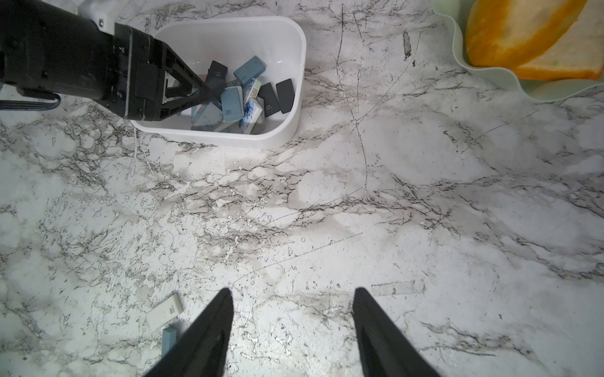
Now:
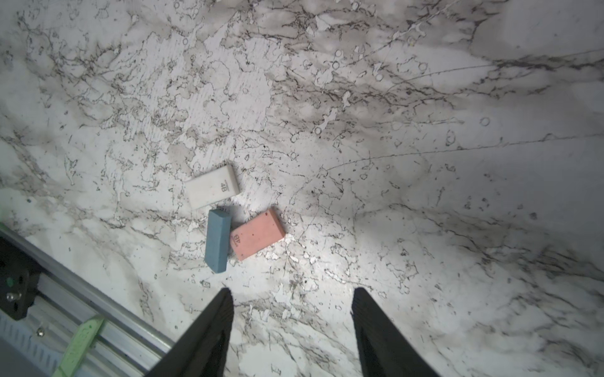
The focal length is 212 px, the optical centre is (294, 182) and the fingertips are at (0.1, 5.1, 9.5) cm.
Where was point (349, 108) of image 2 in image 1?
[239, 244]
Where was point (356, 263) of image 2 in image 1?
[258, 342]
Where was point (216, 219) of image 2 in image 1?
[166, 334]
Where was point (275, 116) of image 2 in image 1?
[200, 256]
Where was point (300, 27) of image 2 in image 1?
[209, 206]
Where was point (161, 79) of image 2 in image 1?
[132, 247]
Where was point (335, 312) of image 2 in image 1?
out of view
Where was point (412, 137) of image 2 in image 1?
[272, 254]
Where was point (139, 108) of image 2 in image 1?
[117, 268]
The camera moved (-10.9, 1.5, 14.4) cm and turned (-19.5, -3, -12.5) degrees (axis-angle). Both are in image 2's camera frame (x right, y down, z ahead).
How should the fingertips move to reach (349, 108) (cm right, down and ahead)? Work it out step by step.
In image 1: (239, 244)
Lens distortion: small
Corrected for the turn = (239, 244) rotated by (19.5, 3, 12.5) degrees = (248, 159)
Disparity in x = 248 - 349 = -101 px
Pixels from centre = 248 - 294 = -46 px
Depth = (focal length * move right - pixels from centre * move ahead) / disparity = (212 * (-10.9) - (-46) * 14.4) / (-101) = (-2310.8 - (-662.4)) / (-101) = -1648.4 / (-101) = 16.3 cm
Right of the camera ~ 4.3 cm
Down from the camera ~ -5.3 cm
From the fingertips = (right, down, depth) - fingertips = (4.3, -5.3, 16.3) - (0.1, 5.1, 9.5) = (4.2, -10.4, 6.8) cm
Between the fingers? no
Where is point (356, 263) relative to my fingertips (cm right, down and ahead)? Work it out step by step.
In image 1: (258, 342)
Lens distortion: small
Corrected for the turn = (258, 342) rotated by (19.5, 3, 12.5) degrees = (253, 241)
Disparity in x = 253 - 356 = -103 px
Pixels from centre = 253 - 294 = -41 px
Depth = (focal length * move right - pixels from centre * move ahead) / disparity = (212 * (-10.9) - (-41) * 14.4) / (-103) = (-2310.8 - (-590.4)) / (-103) = -1720.4 / (-103) = 16.7 cm
Right of the camera ~ 4.9 cm
Down from the camera ~ 5.9 cm
From the fingertips = (right, down, depth) - fingertips = (4.9, 5.9, 16.7) - (0.1, 5.1, 9.5) = (4.8, 0.8, 7.2) cm
Between the fingers? no
